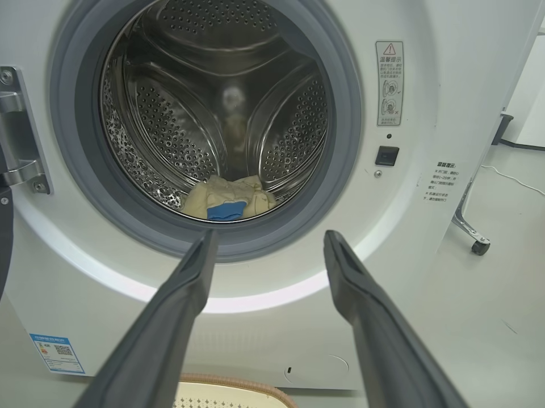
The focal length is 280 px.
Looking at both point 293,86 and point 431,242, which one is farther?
point 293,86

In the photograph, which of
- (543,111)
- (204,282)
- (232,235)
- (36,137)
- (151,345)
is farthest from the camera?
(543,111)

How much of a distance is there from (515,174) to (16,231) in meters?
2.570

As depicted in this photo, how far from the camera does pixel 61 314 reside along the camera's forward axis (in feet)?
1.274

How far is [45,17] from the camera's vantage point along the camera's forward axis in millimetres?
227

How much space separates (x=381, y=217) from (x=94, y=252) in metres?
0.366

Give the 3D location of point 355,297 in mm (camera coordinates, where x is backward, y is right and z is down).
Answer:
(-78, 23, 26)

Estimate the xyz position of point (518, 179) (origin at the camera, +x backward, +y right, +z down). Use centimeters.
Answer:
(-180.0, 162.3, -15.9)

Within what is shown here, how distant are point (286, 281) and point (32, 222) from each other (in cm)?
32.2

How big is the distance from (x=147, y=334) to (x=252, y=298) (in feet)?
1.129

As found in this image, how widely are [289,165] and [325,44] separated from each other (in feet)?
1.163

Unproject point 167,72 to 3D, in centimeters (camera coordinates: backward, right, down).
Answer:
(-57.1, -22.2, -27.7)

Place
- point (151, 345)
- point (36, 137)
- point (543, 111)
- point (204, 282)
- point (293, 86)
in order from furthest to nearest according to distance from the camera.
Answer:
point (543, 111), point (293, 86), point (36, 137), point (204, 282), point (151, 345)

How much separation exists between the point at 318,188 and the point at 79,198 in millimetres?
279

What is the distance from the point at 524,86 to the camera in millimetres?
2663

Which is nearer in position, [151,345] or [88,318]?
[151,345]

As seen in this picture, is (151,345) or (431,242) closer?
(151,345)

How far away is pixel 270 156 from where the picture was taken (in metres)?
0.606

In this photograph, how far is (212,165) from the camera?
649 mm

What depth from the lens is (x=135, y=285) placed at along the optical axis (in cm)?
38.1

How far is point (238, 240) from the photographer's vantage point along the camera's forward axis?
0.364 m

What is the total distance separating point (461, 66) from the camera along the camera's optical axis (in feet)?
0.801

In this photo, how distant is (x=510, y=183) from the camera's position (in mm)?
1723
